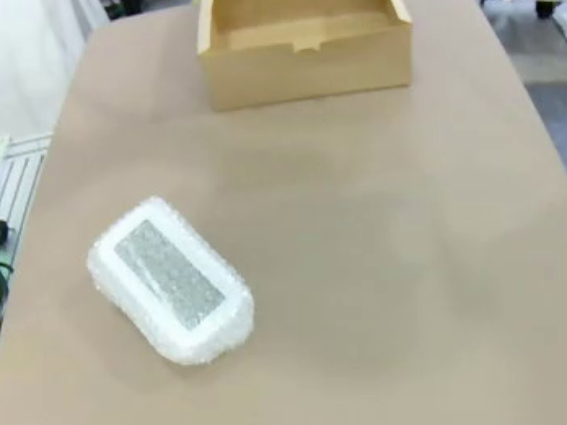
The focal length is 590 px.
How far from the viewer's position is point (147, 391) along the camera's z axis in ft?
1.592

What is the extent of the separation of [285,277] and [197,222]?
120mm

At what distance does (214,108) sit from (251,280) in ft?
0.873

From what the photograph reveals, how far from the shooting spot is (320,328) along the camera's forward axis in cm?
50.2

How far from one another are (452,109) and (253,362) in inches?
14.71

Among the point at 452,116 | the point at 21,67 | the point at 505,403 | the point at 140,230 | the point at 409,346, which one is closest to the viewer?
the point at 505,403

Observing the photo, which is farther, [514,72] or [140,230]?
[514,72]

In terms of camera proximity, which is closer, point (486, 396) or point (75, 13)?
point (486, 396)

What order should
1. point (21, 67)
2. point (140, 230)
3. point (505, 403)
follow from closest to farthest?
point (505, 403) → point (140, 230) → point (21, 67)

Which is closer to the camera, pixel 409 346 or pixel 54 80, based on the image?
pixel 409 346

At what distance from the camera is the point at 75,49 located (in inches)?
80.06

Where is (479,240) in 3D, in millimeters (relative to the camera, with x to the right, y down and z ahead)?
(184, 24, 538)

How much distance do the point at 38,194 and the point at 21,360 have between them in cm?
22.5

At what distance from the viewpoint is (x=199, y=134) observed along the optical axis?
695 millimetres

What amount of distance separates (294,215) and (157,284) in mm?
167

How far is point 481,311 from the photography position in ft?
1.600

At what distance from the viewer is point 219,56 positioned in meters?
0.657

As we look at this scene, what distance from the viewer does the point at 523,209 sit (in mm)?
556

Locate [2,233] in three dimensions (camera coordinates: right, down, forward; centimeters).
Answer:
(-41.5, 2.0, 81.3)

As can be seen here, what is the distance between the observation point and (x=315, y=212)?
1.927 ft

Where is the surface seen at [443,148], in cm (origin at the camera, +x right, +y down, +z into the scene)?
(17.1, -7.1, 62.4)

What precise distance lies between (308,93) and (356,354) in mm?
345

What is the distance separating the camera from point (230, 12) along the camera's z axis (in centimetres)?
81.1
